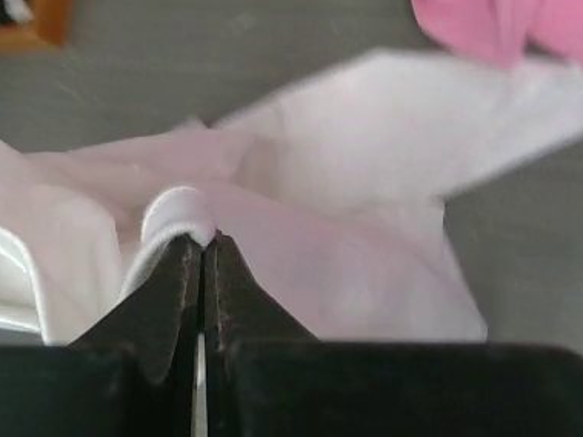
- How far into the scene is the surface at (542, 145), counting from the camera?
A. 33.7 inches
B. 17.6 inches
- B
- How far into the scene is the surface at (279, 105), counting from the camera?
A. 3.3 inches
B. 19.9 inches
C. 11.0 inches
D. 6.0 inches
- B
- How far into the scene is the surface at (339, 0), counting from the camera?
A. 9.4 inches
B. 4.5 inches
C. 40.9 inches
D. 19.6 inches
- D
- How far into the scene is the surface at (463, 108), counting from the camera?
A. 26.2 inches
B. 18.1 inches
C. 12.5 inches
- B
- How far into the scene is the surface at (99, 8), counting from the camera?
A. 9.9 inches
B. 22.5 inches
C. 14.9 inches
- B
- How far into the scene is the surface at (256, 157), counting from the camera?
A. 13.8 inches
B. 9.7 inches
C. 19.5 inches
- C
